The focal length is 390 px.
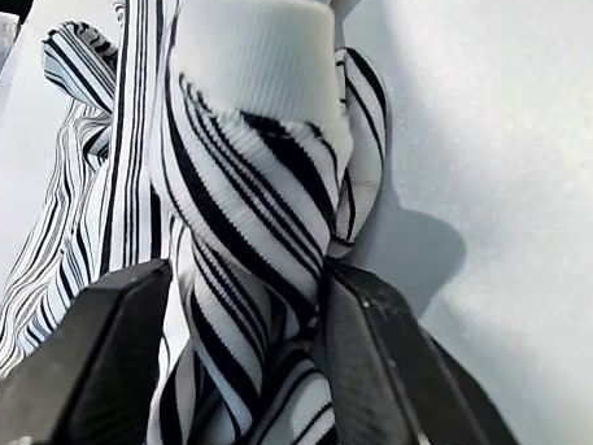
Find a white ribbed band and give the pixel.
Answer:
[253, 49]

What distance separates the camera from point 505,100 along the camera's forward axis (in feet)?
0.32

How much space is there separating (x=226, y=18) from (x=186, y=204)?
0.114 ft

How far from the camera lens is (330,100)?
77mm

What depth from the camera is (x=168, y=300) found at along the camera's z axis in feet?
0.30

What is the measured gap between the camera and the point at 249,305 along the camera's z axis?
85 mm

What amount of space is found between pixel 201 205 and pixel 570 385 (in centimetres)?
7.5

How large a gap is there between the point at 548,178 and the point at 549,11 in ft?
0.14

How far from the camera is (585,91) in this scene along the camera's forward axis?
0.286 feet

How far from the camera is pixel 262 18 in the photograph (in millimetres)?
70

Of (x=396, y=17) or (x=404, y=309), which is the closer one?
(x=404, y=309)

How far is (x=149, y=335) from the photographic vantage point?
7.6cm

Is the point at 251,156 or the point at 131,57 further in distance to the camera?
the point at 131,57

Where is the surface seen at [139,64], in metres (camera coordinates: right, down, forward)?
(-0.070, -0.070, 0.174)

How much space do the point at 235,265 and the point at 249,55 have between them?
40 mm

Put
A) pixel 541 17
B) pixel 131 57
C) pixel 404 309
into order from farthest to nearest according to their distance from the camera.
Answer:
pixel 131 57 > pixel 541 17 > pixel 404 309

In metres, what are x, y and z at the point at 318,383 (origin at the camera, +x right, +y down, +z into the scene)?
(0.005, 0.037, 0.088)

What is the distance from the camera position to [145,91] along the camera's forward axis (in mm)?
169
